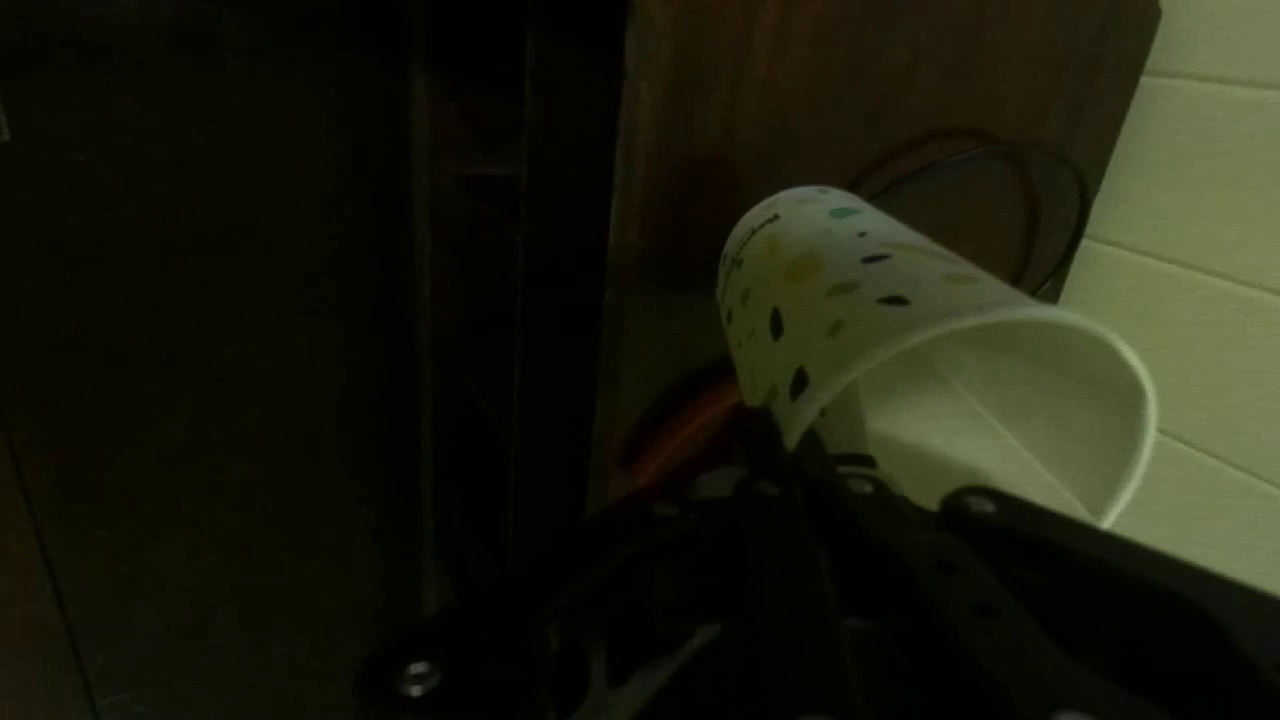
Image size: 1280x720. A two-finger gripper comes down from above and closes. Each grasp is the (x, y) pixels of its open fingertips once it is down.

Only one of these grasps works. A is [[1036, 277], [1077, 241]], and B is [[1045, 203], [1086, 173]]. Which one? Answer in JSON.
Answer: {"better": "B", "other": "blocked"}

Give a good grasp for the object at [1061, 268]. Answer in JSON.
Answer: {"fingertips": [[1038, 201], [1093, 167]]}

